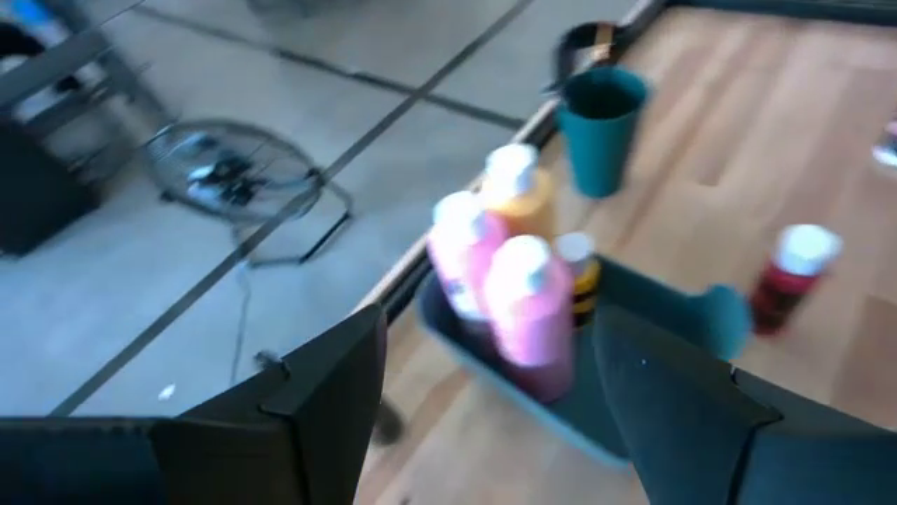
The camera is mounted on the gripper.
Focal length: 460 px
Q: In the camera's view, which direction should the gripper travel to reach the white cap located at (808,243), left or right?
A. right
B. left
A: A
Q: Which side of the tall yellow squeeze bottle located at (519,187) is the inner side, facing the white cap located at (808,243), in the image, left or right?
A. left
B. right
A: B
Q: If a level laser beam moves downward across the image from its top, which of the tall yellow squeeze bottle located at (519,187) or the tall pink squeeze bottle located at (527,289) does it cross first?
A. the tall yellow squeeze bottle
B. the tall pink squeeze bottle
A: A
